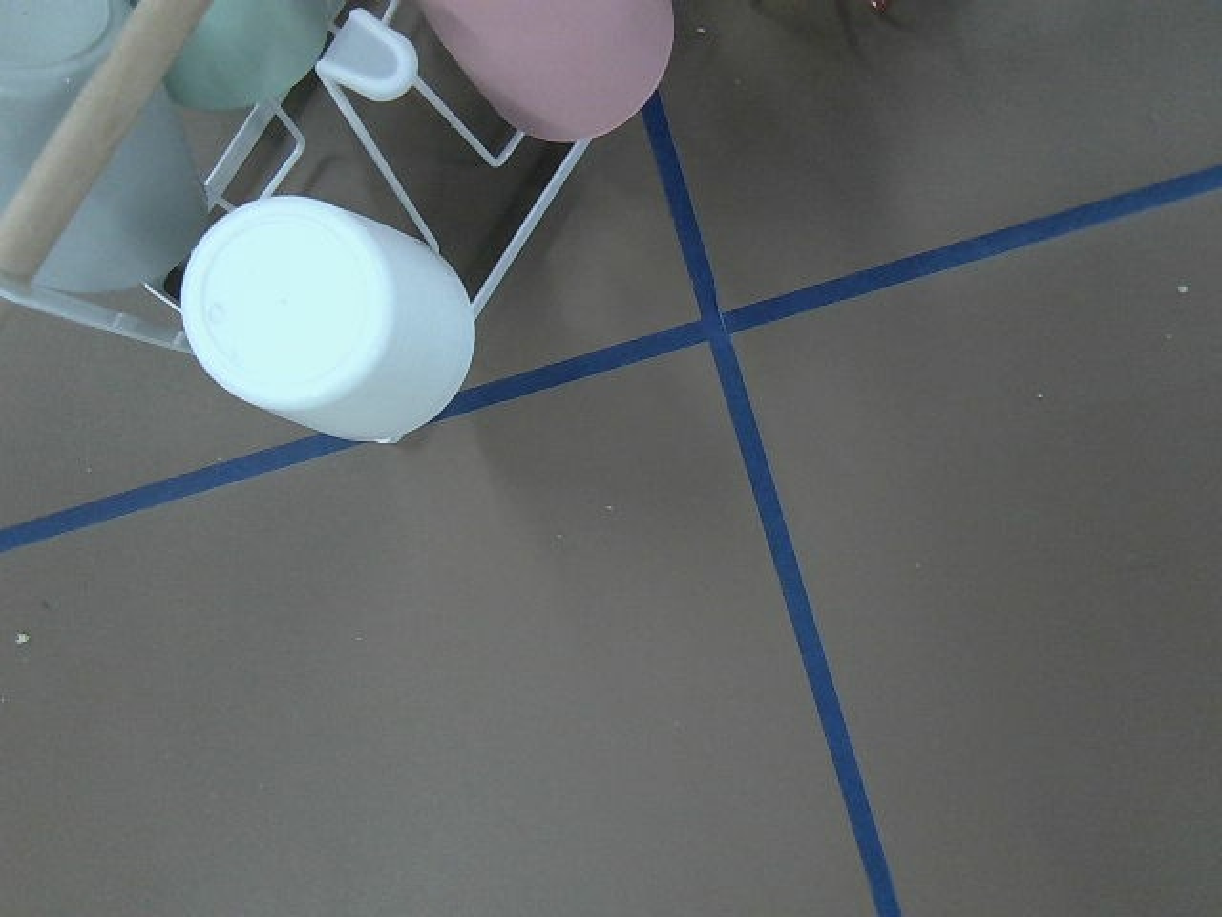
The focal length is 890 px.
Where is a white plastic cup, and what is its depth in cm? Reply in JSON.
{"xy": [325, 316], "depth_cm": 23.5}
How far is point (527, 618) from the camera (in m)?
0.40
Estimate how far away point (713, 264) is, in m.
0.39
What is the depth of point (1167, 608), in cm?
38.2
